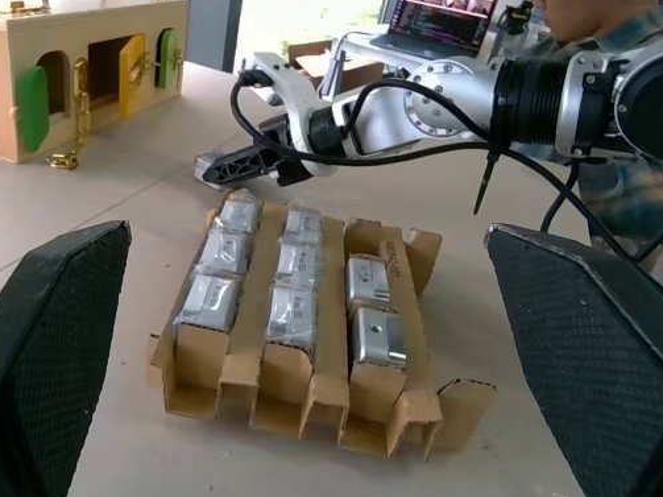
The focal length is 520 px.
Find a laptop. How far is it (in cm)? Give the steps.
Position in the image: (444, 13)
Edges: (397, 5), (487, 31)
Size in the image = sqrt((487 - 397)^2 + (31 - 5)^2) = 94 px
Real size ≈ 27.1 cm
Depth = focal length * real size / size in the image = 520 * 27.1 / 94 = 149.9 cm
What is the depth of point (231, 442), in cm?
23.9
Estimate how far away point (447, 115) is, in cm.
34.4
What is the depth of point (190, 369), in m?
0.261
